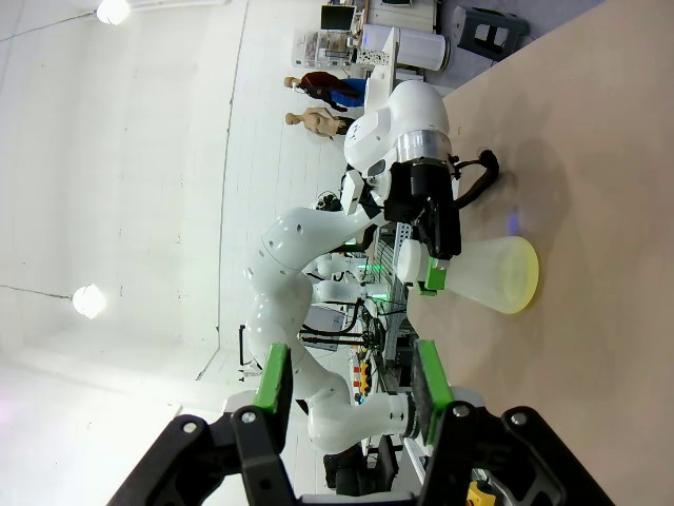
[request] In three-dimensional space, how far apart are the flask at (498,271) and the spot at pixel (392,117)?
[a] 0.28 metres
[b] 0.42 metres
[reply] a
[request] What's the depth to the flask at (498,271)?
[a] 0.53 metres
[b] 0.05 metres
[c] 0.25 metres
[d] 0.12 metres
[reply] a
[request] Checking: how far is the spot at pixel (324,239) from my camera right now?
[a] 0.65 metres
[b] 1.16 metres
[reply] a
